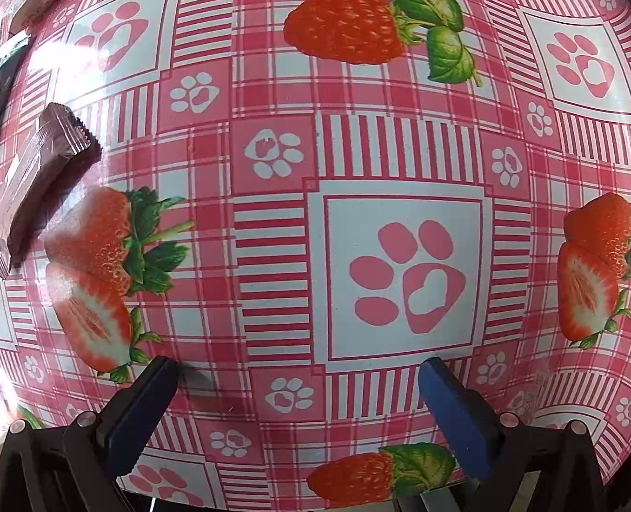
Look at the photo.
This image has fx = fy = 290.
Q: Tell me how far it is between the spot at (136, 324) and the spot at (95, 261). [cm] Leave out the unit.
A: 3.4
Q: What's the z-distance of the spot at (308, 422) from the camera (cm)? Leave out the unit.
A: 11.8
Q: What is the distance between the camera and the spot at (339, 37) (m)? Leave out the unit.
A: 0.091
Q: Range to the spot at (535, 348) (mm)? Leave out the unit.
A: 123
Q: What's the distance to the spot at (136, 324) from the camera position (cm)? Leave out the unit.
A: 10.5
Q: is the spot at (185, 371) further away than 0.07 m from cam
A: Yes
